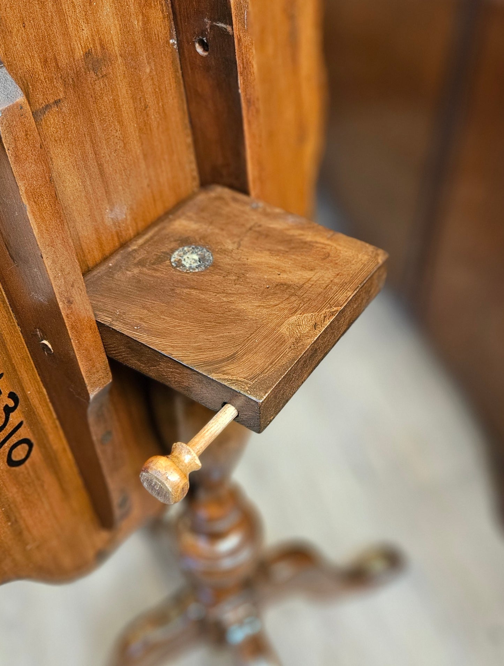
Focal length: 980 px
From this photo, how wide is the square wooden block? Tell me briefly.
Answer: I'd put it at 17.4 cm.
